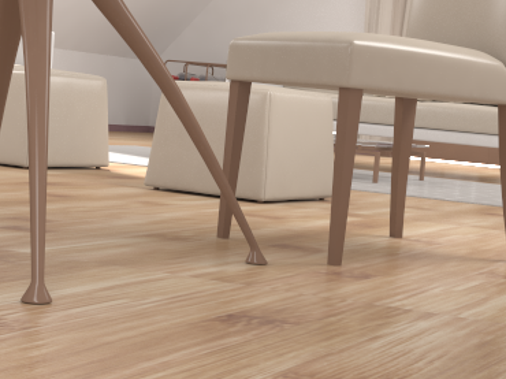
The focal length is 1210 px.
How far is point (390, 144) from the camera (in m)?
5.964
